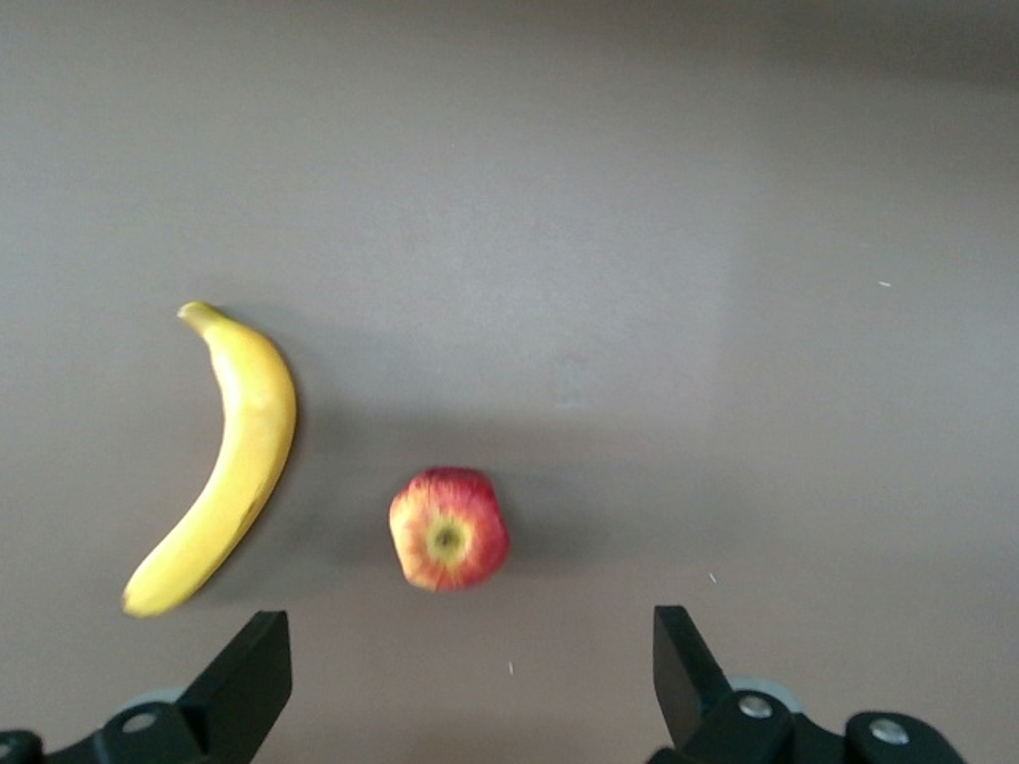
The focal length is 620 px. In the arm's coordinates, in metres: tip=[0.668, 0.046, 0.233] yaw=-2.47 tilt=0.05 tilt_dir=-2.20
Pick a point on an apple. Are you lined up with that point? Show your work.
Apple: pixel (448, 529)
Going straight down, the gripper lands at: (482, 458)
Offset right in the image ≈ -0.019 m
Offset up in the image ≈ -0.030 m
Image right, in the arm's axes = (cos(yaw), sin(yaw)) = (cos(-2.47), sin(-2.47)) = (-0.783, -0.622)
Image up, in the arm's axes = (-sin(yaw), cos(yaw)) = (0.622, -0.783)
Move = offset right × image right + offset up × image up = -0.019 × (-0.783, -0.622) + (-0.030) × (0.622, -0.783) = (-0.004, 0.035) m
Goal = tip + move = (0.668, 0.046) + (-0.004, 0.035) = (0.664, 0.081) m
Distance to move = √((-0.004)² + 0.035²) = 0.035 m
Lined up (within 0.02 m)? 0.035 ≥ 0.02, so no
